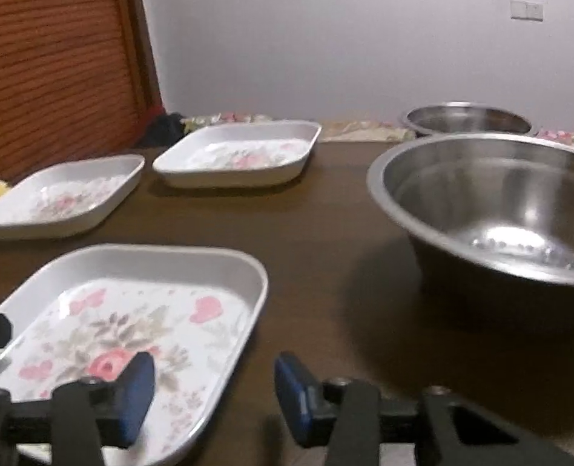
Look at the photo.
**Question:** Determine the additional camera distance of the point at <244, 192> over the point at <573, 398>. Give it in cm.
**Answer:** 21.6 centimetres.

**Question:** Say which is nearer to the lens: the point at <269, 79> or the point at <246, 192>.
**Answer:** The point at <246, 192> is closest.

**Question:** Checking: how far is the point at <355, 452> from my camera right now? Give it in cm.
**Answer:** Roughly 6.8 centimetres from the viewpoint.

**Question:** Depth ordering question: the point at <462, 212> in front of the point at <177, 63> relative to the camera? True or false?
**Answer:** true

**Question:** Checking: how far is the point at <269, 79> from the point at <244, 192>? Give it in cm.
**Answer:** I get 188.4 centimetres.

